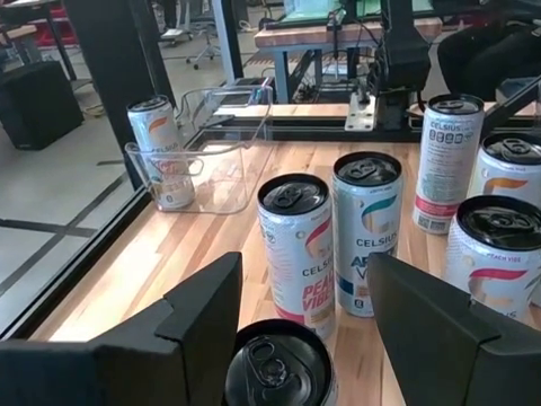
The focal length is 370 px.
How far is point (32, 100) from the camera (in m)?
3.032
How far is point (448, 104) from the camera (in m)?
0.379
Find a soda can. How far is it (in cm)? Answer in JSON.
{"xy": [453, 117], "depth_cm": 35.9}
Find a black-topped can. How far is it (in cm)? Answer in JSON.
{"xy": [519, 157], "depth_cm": 28.4}
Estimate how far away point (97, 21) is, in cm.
235.7
